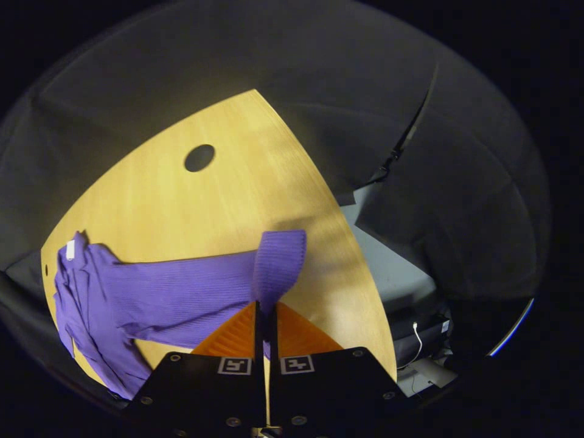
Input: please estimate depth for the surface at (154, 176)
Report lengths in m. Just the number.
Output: 0.253
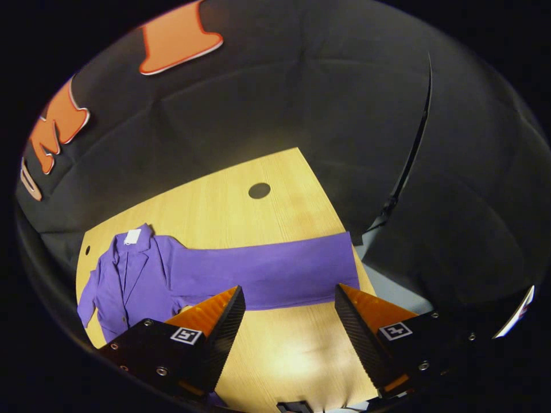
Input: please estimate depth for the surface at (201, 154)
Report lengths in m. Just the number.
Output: 0.447
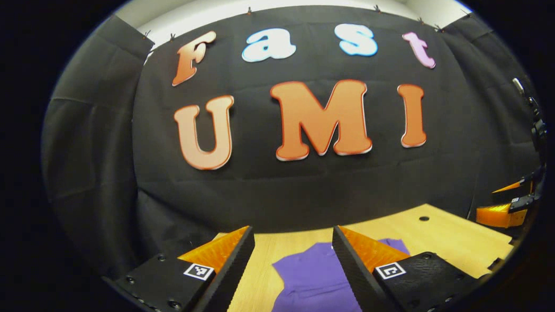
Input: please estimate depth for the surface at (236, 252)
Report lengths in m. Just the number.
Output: 0.093
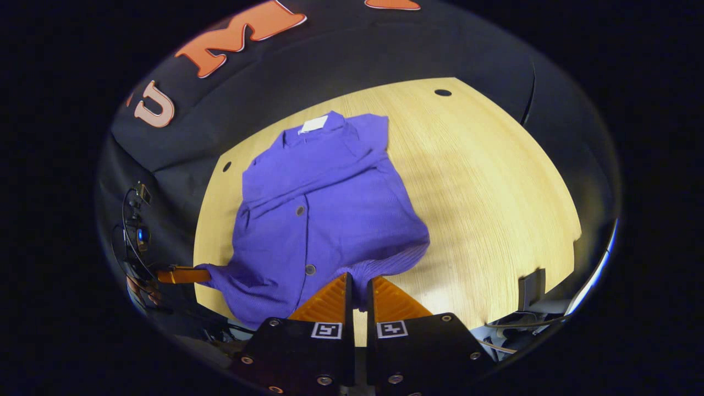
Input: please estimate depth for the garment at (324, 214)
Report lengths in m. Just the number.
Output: 0.299
